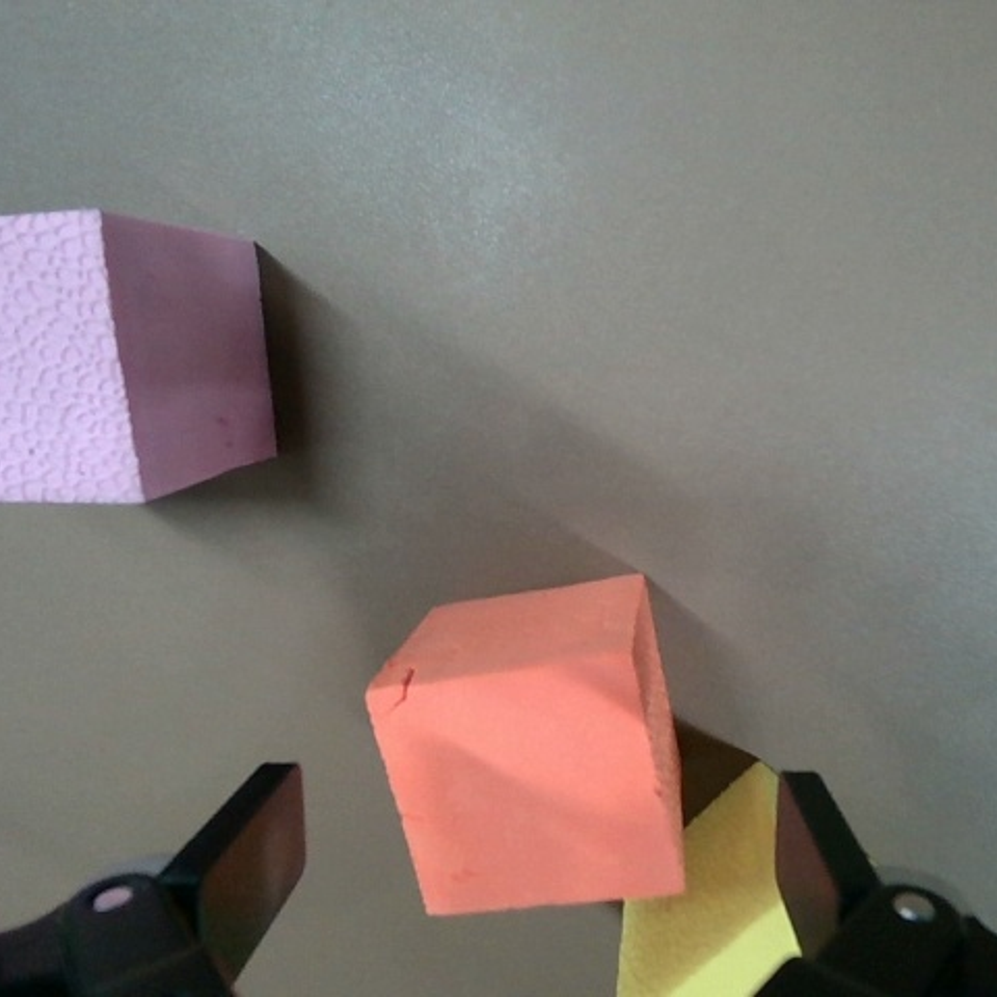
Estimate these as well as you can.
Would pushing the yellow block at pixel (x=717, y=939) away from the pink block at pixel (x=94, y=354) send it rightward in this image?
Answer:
yes
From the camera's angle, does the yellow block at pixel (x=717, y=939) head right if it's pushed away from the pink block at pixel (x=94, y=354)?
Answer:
yes
